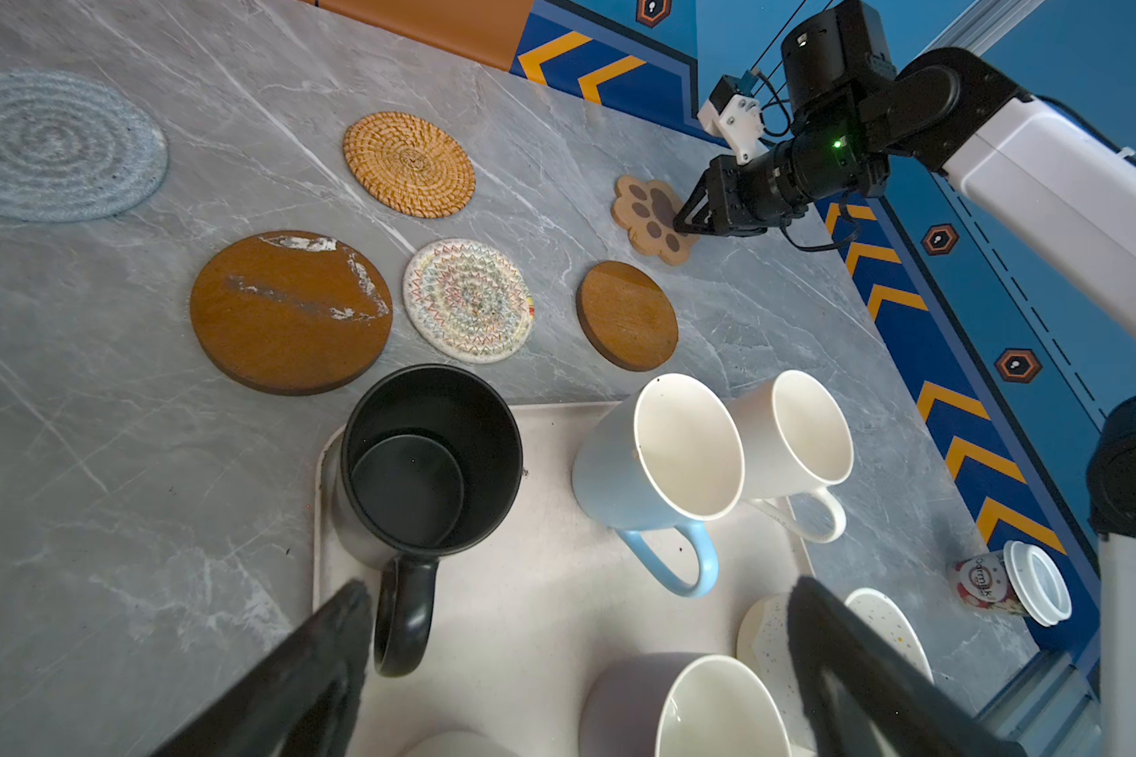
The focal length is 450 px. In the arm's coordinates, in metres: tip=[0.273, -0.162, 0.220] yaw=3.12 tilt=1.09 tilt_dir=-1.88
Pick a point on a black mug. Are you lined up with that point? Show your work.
Black mug: at (429, 470)
Spot straight below the gripper: (434, 627)
Error right in the picture ≈ -0.001 m
Error up in the picture ≈ 0.083 m
Picture right, in the arm's axes = (cos(yaw), sin(yaw)) = (cos(3.12), sin(3.12)) = (-1.000, 0.022)
Picture up, in the arm's axes = (-sin(yaw), cos(yaw)) = (-0.022, -1.000)
Move = error right × picture right + error up × picture up = -0.001 × (-1.000, 0.022) + 0.083 × (-0.022, -1.000) = (-0.001, -0.083) m
Target = tip + move = (0.273, -0.162) + (-0.001, -0.083) = (0.272, -0.245) m
Distance to move = √((-0.001)² + (-0.083)²) = 0.083 m
Lined up (within 0.02 m)? 0.083 ≥ 0.02, so no
